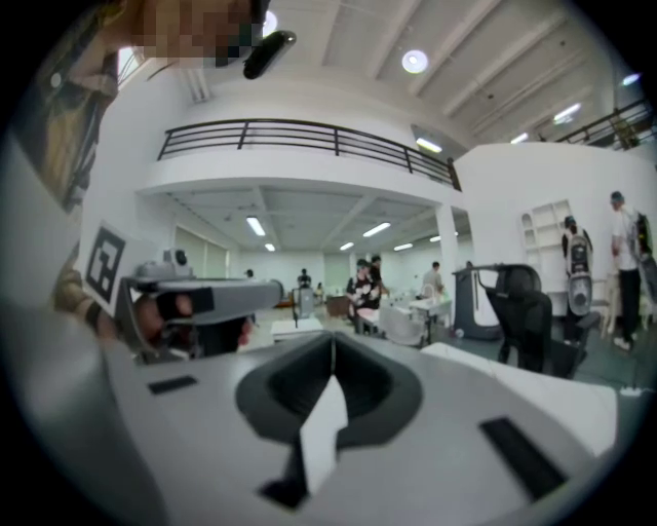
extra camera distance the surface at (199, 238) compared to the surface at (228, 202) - 2.9 feet
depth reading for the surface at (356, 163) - 6.8 feet
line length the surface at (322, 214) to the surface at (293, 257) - 11.5 feet
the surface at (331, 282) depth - 21.5 feet
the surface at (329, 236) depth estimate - 17.3 feet
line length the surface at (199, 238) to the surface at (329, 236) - 13.2 feet
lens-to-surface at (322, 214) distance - 11.3 feet
